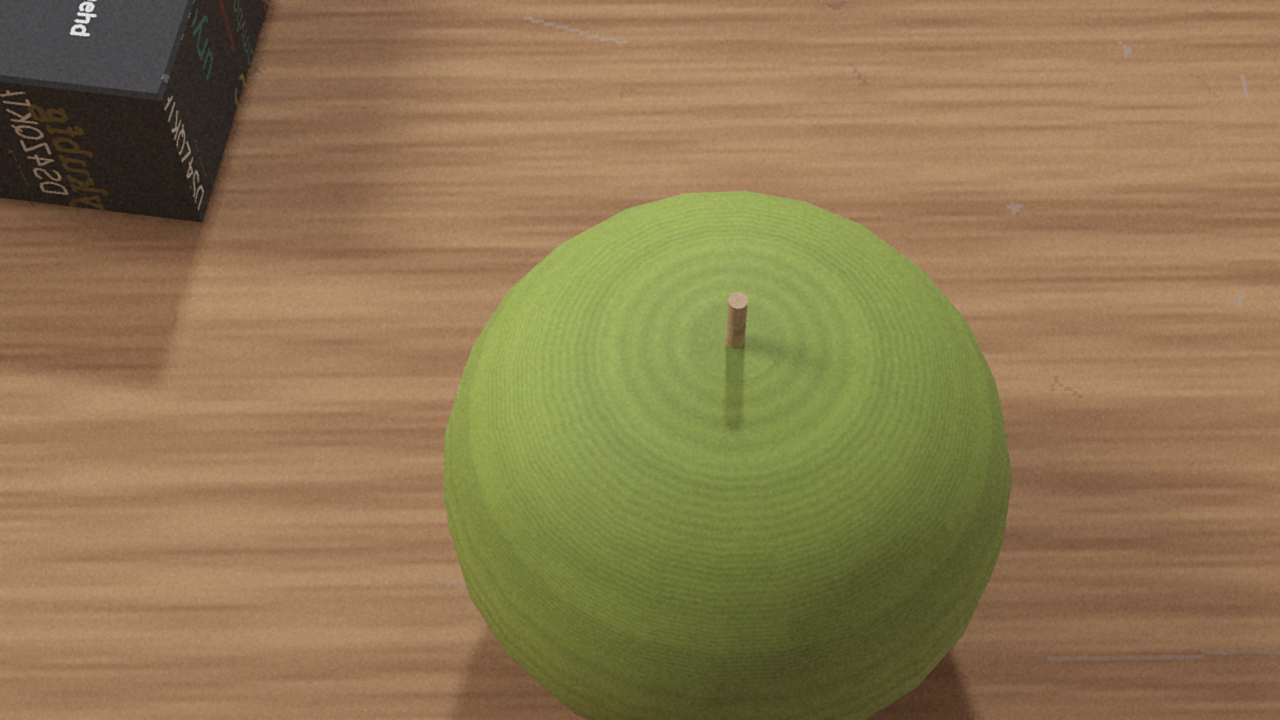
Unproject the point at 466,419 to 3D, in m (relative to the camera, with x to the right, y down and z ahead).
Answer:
(-0.024, 0.008, 0.290)

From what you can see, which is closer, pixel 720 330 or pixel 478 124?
pixel 720 330

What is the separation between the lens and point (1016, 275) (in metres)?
0.37

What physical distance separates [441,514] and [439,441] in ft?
0.04

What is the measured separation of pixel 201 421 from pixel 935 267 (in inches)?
5.18

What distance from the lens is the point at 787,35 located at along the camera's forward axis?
1.298 feet

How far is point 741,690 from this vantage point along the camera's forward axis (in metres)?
0.28

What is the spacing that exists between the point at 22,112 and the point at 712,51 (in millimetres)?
127

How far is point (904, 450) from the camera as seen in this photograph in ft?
0.89

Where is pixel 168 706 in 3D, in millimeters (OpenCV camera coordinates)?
(-75, 55, 328)

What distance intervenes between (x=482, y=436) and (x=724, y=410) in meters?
0.04

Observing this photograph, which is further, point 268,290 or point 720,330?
point 268,290

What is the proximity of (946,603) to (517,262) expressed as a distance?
0.12 metres

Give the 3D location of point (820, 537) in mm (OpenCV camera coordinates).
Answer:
(23, 23, 267)

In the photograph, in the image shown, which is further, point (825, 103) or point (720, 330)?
point (825, 103)

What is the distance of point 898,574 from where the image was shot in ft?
0.90

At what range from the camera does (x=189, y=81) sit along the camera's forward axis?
35.6cm

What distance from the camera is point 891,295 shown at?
283 mm

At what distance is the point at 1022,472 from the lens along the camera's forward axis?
34.9 cm

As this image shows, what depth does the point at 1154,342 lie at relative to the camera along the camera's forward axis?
0.36m

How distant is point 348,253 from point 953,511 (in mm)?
139
